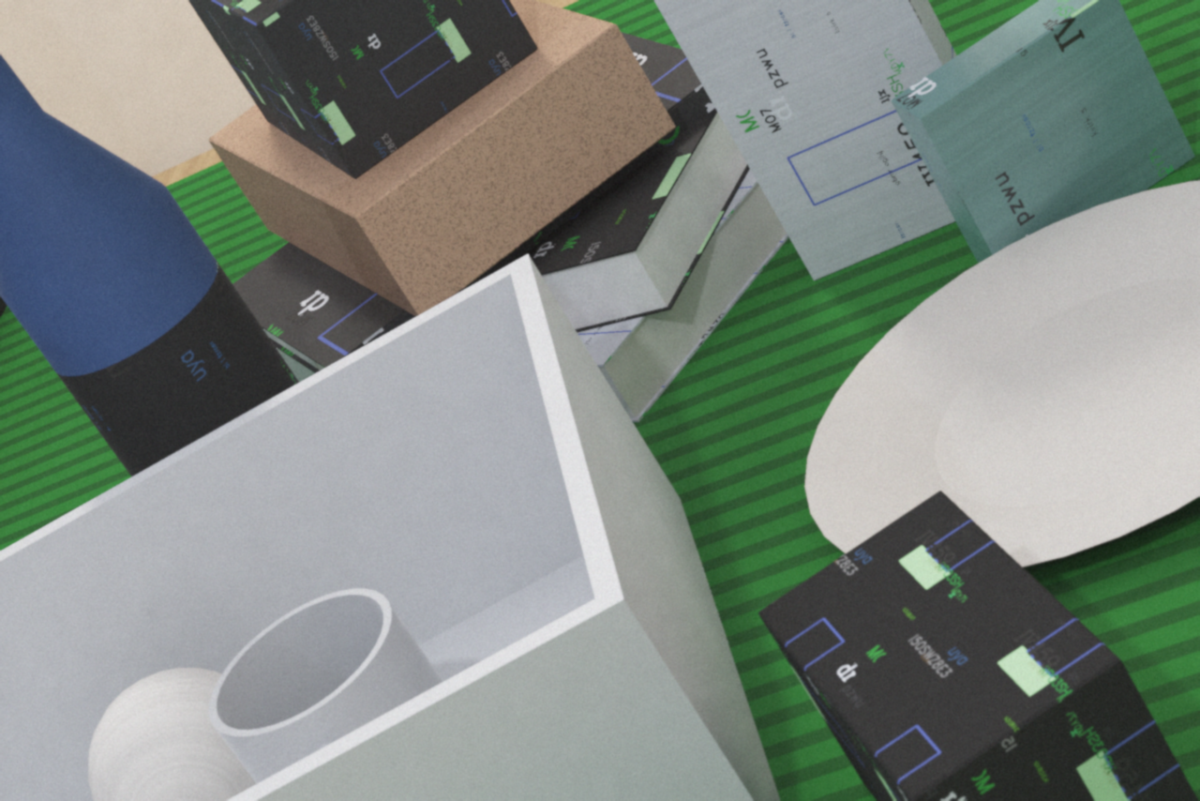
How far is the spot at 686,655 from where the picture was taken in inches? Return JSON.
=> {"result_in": 36.2}
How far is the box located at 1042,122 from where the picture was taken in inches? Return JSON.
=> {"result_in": 44.2}
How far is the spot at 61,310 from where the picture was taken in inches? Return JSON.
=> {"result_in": 43.7}
